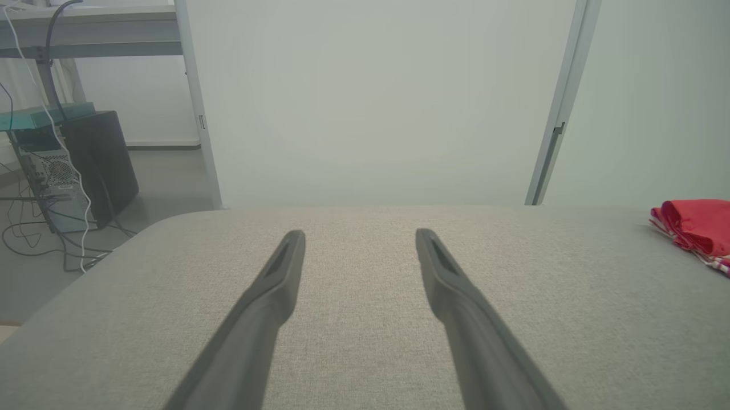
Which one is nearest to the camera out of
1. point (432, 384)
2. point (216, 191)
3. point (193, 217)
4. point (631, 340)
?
point (432, 384)

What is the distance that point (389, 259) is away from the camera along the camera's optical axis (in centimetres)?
36.3

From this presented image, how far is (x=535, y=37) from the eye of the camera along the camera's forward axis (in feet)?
2.287

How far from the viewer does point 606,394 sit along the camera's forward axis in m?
0.218

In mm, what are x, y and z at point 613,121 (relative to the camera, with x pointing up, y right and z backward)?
(291, 740, -804)

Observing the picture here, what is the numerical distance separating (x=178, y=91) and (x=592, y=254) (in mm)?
3017

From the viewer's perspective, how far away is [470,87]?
73.8cm

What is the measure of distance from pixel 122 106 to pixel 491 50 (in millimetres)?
3024

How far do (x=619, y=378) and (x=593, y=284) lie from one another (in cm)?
12.6

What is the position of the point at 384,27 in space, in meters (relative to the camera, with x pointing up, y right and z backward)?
(0.462, 0.046, -0.663)

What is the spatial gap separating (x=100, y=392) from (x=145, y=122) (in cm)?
303.8

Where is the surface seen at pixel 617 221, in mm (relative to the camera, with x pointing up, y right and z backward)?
(-4, 466, -502)

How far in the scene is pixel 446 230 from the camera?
1.434ft

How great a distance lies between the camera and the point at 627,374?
0.758ft

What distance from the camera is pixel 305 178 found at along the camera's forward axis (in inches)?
31.76

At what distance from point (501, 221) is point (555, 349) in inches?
10.07

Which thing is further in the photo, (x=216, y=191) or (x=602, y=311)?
(x=216, y=191)

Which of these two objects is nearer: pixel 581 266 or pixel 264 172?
pixel 581 266

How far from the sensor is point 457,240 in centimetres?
40.9

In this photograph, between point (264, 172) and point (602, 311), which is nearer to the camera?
point (602, 311)

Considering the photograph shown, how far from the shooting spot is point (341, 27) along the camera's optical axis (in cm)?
65.4

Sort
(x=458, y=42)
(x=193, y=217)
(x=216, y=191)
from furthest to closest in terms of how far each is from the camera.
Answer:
(x=216, y=191), (x=458, y=42), (x=193, y=217)

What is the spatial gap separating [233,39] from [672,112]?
1.267 meters
